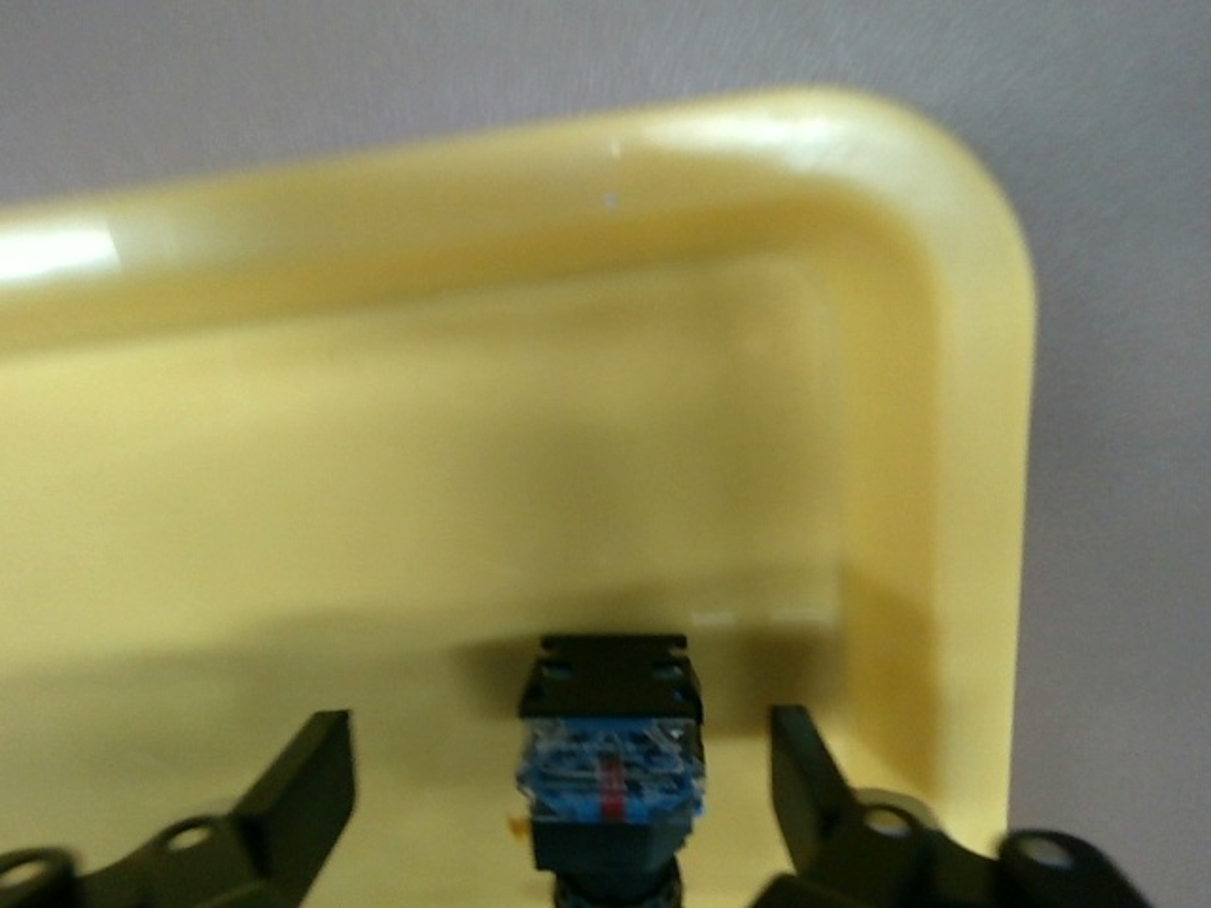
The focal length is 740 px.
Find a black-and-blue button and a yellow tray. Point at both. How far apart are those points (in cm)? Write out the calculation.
Black-and-blue button: at (610, 757), depth ≈ 14.3 cm
Yellow tray: at (568, 209), depth ≈ 11.5 cm
Gap in the image plane ≈ 9.8 cm
Depth gap = 14.3 − 11.5 = 2.8 cm
Straight-line distance = √(gap in the image plane² + depth gap²) = √(9.8² + 2.8²) = 10.2 cm
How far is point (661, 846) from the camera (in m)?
0.147
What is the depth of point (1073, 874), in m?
0.091
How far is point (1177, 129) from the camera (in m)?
0.123
